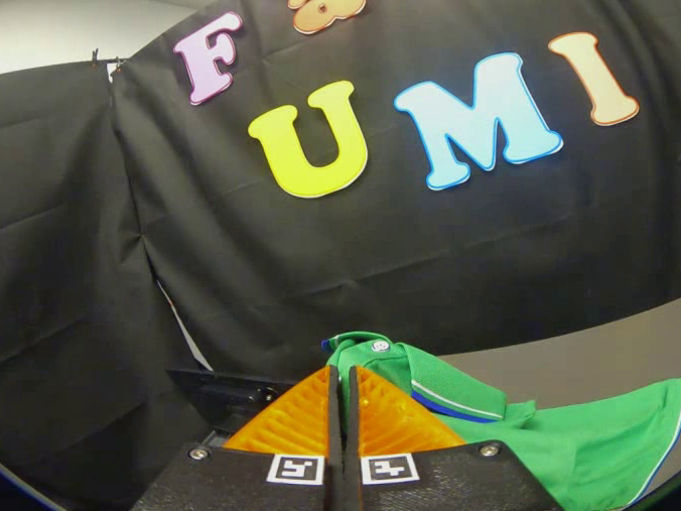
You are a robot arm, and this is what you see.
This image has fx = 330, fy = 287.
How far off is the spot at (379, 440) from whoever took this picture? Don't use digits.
Nine centimetres
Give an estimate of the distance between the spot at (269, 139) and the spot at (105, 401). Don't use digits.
One hundred four centimetres
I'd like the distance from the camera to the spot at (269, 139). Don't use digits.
Eighty-eight centimetres
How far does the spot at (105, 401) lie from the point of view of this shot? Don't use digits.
Seventy centimetres
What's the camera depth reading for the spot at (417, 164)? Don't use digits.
Seventy-nine centimetres
